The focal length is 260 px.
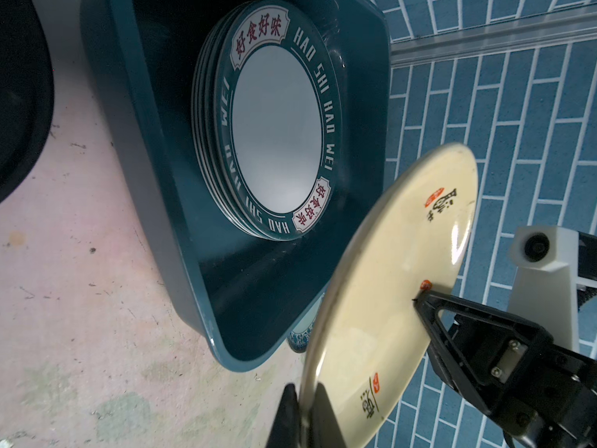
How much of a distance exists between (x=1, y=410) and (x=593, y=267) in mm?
356

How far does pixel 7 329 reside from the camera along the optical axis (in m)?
0.133

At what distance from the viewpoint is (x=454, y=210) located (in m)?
0.151

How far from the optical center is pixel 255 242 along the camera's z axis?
11.02 inches

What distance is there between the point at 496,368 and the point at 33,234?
275mm

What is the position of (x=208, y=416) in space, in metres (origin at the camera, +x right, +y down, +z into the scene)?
(-0.091, 0.184, 0.258)

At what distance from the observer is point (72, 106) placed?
14.8 centimetres

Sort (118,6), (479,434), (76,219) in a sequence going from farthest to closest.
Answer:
1. (479,434)
2. (76,219)
3. (118,6)

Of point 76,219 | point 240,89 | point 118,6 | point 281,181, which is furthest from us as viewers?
point 281,181

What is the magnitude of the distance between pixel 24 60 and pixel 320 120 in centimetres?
22.2

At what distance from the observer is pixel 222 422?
27.5 centimetres

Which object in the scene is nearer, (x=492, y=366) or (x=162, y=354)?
(x=492, y=366)

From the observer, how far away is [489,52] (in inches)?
19.61

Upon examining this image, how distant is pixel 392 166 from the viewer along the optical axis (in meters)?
0.604

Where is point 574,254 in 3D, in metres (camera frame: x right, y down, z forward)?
(0.183, 0.019, 0.169)

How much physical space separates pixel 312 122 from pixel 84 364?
0.260 meters

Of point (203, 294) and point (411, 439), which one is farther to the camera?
point (411, 439)

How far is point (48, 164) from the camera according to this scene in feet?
0.466

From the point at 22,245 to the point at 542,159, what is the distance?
66.9cm

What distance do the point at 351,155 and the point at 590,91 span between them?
40.5cm

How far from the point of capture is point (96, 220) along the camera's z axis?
0.162 meters

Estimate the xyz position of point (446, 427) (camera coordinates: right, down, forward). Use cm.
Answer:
(33.8, 43.1, 55.9)

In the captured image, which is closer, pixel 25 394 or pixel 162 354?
pixel 25 394
